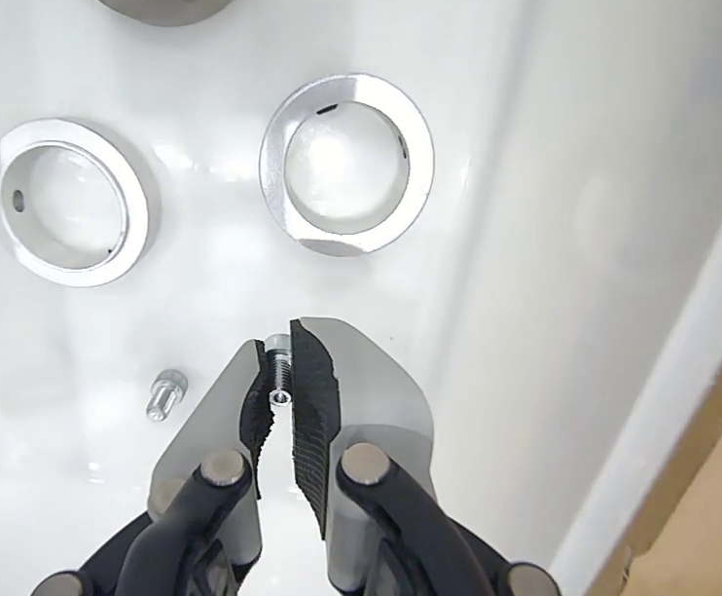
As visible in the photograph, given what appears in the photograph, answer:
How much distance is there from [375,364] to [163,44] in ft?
0.359

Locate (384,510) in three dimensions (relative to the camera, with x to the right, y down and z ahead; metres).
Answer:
(0.004, 0.036, 0.077)

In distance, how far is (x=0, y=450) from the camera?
18.3 cm

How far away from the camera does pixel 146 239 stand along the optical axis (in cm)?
14.5

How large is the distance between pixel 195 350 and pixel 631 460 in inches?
5.63

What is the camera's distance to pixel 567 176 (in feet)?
0.521

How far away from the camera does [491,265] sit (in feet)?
0.551

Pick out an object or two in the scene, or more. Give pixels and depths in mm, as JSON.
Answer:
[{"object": "white tray", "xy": [597, 145], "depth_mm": 156}, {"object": "small silver bolt", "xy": [278, 371], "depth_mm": 124}]

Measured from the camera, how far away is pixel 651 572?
0.244 meters

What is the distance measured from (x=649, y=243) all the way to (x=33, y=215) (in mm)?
207

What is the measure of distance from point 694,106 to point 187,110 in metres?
0.155

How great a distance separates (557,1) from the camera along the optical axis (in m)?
0.140

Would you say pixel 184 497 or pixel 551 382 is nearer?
pixel 184 497

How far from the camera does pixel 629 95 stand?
150mm

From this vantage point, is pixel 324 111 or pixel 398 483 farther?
pixel 324 111

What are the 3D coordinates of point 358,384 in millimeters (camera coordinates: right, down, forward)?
(-2, 19, 101)

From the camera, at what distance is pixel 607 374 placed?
7.33 inches

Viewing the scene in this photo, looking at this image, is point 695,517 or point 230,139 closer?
point 230,139
